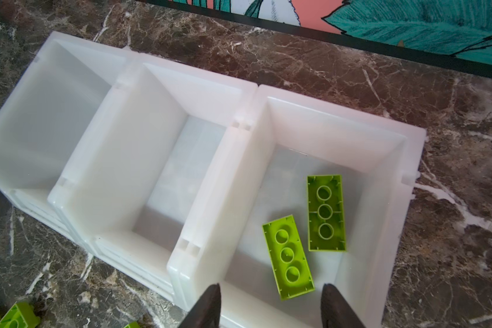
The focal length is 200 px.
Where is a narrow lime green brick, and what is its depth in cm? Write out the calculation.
Location: (292, 271)
Edges: (271, 262), (304, 252)
Size in pixels = sqrt((304 - 271)^2 + (262 - 252)^2) = 34 px
Real size: about 3.1 cm
Distance from the camera = focal length * real size / size in pixels = 200 * 3.1 / 34 = 18.2 cm
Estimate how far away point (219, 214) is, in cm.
13.3
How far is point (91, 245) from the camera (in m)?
0.18
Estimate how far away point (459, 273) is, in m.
0.17
